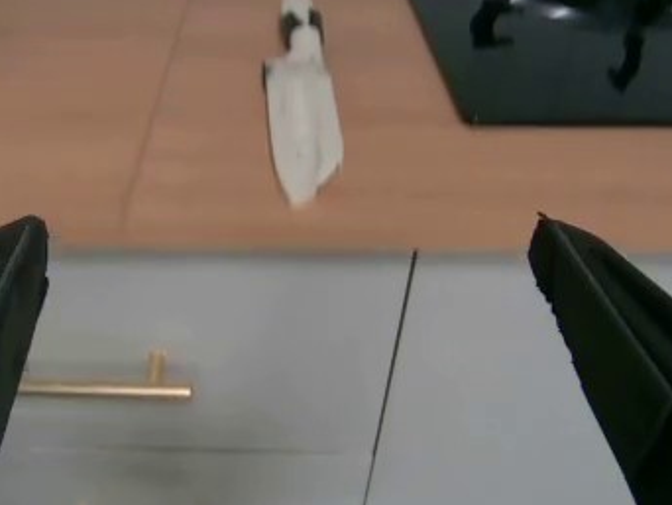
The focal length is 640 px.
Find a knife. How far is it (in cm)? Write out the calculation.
Position in the image: (303, 97)
Endpoints: (265, 103), (333, 92)
Apparent size = sqrt((333 - 265)^2 + (103 - 92)^2) = 69 px
True size ≈ 4.3 cm
Distance = focal length * true size / apparent size = 640 * 4.3 / 69 = 39.9 cm
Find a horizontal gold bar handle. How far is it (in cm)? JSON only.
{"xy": [105, 388], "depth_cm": 40.8}
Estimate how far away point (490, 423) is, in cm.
47.2
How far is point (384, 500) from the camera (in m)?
0.567
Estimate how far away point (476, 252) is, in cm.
33.6
